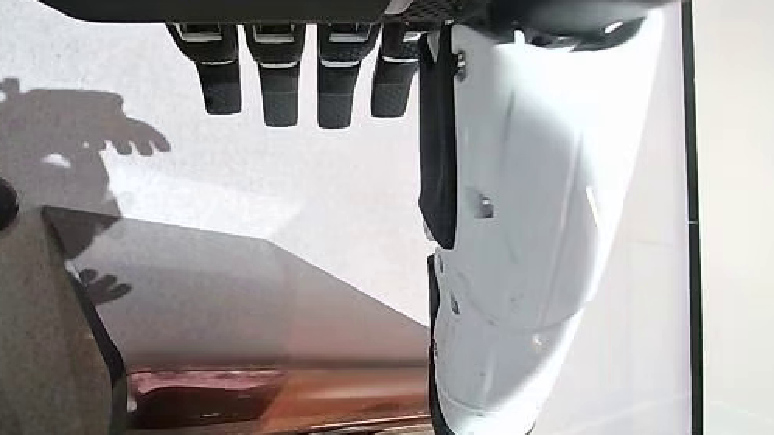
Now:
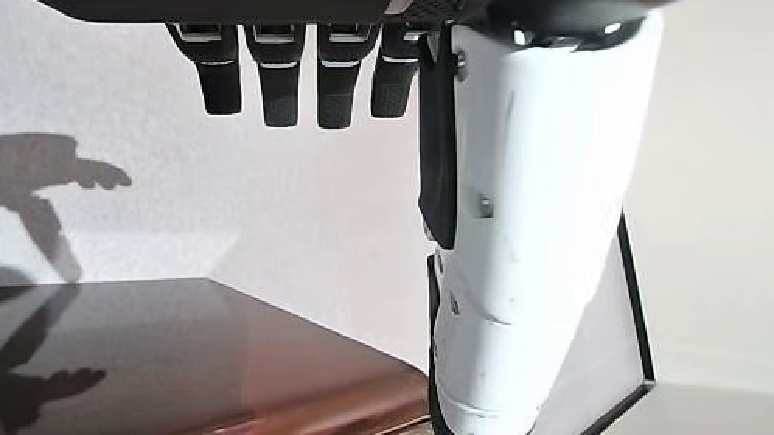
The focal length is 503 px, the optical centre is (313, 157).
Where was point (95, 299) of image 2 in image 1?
[164, 239]
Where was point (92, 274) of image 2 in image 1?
[164, 215]
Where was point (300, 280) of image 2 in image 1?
[355, 261]
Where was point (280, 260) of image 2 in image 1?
[339, 237]
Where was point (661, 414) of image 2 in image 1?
out of view
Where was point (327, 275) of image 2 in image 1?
[381, 262]
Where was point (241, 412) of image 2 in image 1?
[313, 359]
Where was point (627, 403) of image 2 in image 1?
out of view
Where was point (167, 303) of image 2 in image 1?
[233, 254]
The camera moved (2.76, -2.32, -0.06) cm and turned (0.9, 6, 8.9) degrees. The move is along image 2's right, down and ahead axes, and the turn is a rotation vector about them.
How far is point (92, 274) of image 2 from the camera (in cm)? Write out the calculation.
In image 1: (164, 215)
Lens distortion: small
With the camera's turn undone = (164, 215) rotated by (-0.9, -6, -8.9) degrees = (116, 253)
Disparity in x = 116 − 92 = 24 px
Pixels from centre = 116 − 313 = -197 px
Depth = (focal length × move right − pixels from centre × move ahead) ÷ disparity = (503 × 2.76 − (-197) × (-0.06)) ÷ 24 = (1388.28 − 11.82) ÷ 24 = 1376.46 ÷ 24 = 57.4 cm
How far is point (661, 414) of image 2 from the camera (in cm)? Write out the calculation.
In image 1: out of view, so can't triangulate
Depth by eye ≈ 135.0 cm
